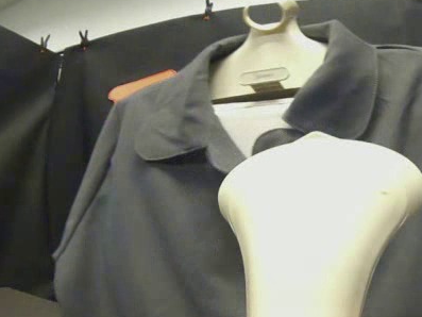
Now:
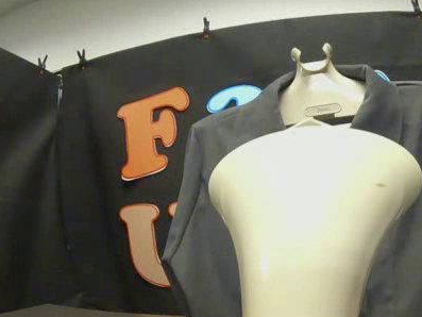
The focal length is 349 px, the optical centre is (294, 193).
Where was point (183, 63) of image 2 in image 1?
[182, 45]
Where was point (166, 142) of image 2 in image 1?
hidden
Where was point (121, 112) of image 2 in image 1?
[113, 93]
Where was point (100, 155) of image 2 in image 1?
[83, 140]
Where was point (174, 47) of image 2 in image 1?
[175, 28]
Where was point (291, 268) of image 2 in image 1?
moved
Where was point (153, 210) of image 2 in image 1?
hidden
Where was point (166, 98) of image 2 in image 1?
[155, 81]
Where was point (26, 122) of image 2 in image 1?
[11, 100]
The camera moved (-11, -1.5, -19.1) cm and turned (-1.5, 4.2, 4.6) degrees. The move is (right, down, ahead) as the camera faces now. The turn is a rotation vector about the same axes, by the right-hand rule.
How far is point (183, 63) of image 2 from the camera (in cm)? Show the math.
Match in image 1: (182, 45)
Lens distortion: too large to triangulate
Depth ≈ 127.7 cm
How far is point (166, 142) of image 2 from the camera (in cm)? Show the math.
Match in image 1: hidden, so can't triangulate
Depth ≈ 124.0 cm
